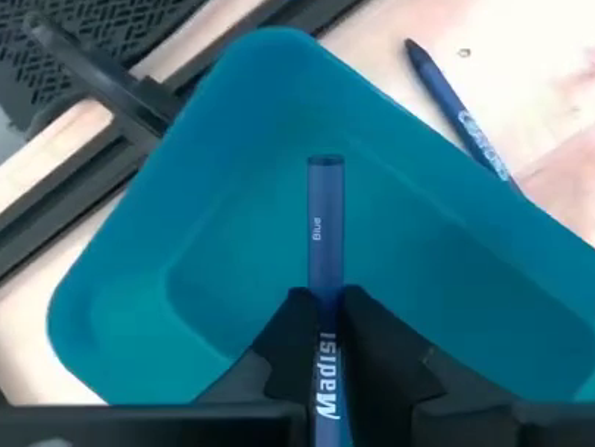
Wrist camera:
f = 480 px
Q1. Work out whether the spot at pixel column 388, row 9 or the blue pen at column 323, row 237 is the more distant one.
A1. The spot at pixel column 388, row 9.

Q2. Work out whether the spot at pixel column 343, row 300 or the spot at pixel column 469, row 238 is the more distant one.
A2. The spot at pixel column 469, row 238.

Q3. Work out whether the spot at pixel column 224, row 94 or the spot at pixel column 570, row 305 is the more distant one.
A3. The spot at pixel column 570, row 305.

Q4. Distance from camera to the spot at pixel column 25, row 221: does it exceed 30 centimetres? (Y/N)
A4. N.

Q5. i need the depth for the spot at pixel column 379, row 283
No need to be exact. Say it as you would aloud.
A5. Twenty centimetres.

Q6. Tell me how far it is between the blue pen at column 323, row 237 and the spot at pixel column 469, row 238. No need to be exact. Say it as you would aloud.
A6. Twelve centimetres.

